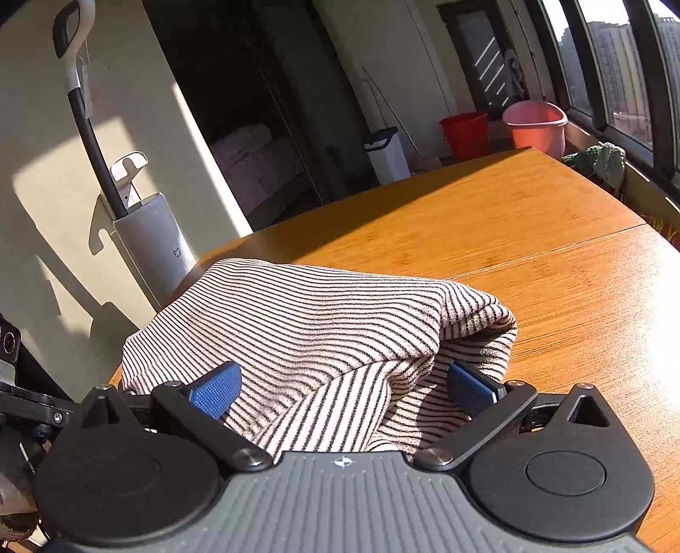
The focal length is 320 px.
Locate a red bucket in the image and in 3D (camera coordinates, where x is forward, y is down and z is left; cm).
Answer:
(465, 132), at (176.8, -102.7, -79.2)

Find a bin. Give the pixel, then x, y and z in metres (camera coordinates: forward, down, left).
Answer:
(386,153), at (1.811, -0.842, -0.267)

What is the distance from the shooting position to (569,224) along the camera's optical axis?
0.213 meters

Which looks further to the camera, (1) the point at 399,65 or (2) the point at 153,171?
(1) the point at 399,65

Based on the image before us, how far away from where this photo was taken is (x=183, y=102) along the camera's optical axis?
2.514 feet

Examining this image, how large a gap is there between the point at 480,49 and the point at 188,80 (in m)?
1.946

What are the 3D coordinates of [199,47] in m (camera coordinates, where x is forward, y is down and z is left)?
(1.296, -1.418, 0.841)

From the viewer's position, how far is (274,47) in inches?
49.88

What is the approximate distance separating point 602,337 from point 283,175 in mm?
2343

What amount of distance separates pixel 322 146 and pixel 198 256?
1.100 meters

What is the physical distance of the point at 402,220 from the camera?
1.092ft

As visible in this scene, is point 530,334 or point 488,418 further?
point 530,334

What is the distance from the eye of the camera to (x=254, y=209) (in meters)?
1.957

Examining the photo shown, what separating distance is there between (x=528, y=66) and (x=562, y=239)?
7.615 ft

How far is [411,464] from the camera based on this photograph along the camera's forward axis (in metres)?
0.060

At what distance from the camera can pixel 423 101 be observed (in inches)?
76.78

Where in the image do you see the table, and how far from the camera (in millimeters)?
(531, 255), 206 millimeters

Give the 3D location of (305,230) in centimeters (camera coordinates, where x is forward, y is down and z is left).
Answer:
(42.4, -8.2, 5.1)

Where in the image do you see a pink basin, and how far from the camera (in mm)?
(535,128), 1340 mm

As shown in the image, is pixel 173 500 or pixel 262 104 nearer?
pixel 173 500

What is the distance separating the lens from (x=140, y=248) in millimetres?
461
